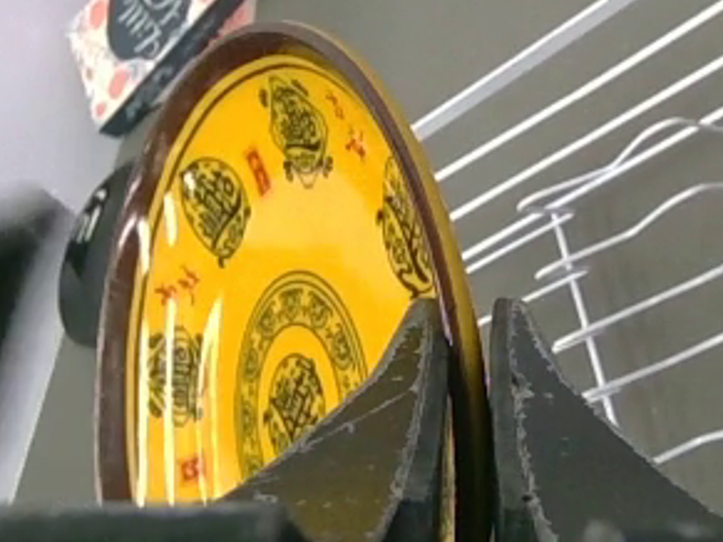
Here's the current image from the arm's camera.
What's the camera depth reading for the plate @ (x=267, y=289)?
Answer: 20.6 cm
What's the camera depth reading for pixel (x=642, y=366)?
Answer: 45.1 cm
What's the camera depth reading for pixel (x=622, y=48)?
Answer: 51.0 cm
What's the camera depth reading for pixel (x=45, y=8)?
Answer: 89.7 cm
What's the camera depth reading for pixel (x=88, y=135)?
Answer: 93.2 cm
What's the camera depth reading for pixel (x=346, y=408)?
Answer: 10.1 cm
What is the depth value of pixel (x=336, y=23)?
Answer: 69.6 cm
